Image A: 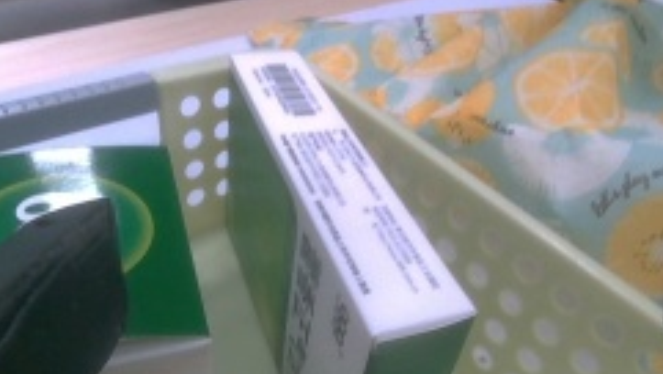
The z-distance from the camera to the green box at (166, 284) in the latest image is 15.8 cm.
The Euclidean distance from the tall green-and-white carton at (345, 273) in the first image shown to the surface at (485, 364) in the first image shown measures 10.1 cm.
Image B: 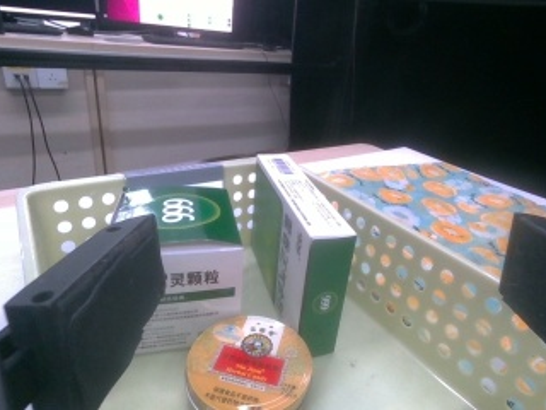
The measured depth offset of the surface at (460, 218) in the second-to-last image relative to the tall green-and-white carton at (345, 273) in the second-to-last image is 6.1 cm.
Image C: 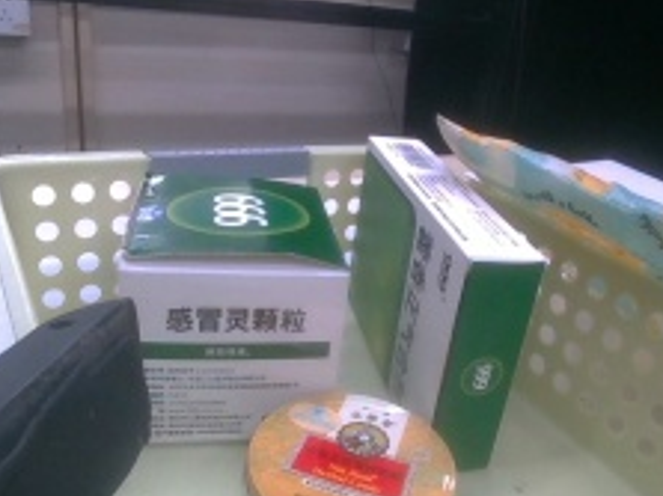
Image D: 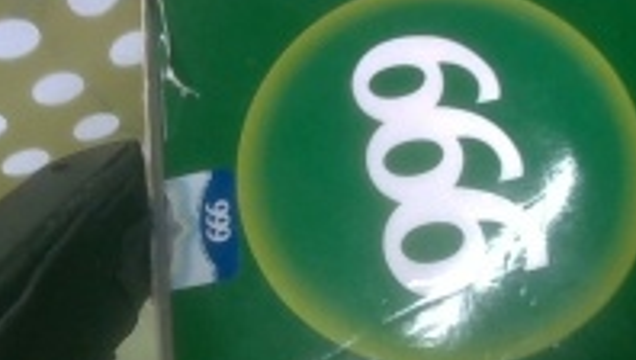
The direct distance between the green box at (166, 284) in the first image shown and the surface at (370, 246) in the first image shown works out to 5.5 cm.
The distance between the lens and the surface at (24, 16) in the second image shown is 150.1 cm.
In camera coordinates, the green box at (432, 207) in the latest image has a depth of 8.7 cm.
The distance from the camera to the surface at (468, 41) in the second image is 98.9 cm.
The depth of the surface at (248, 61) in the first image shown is 23.0 cm.
